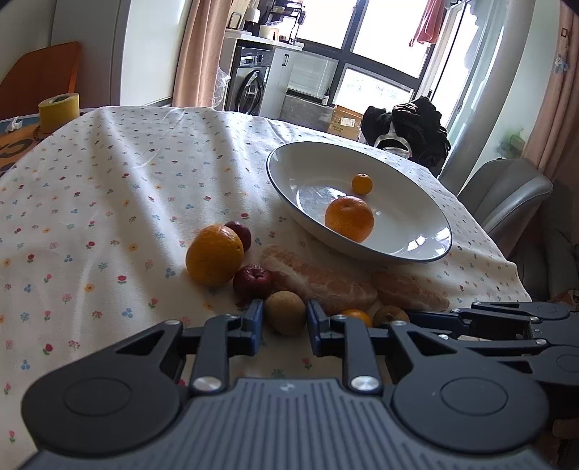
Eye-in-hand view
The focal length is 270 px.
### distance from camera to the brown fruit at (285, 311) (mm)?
Seen from the camera, the brown fruit at (285, 311) lies at a depth of 155 mm.

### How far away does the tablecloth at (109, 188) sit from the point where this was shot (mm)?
Measured from the camera, the tablecloth at (109, 188) is 215 mm away.

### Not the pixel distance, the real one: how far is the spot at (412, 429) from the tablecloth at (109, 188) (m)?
Measured point to point, the spot at (412, 429) and the tablecloth at (109, 188) are 0.278 m apart.

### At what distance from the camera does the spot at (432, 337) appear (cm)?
The z-distance from the camera to the spot at (432, 337) is 7.9 cm.

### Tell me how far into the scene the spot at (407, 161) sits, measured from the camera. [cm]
Relative to the camera, the spot at (407, 161) sits at a depth of 52.5 cm.

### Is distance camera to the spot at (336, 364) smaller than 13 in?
yes

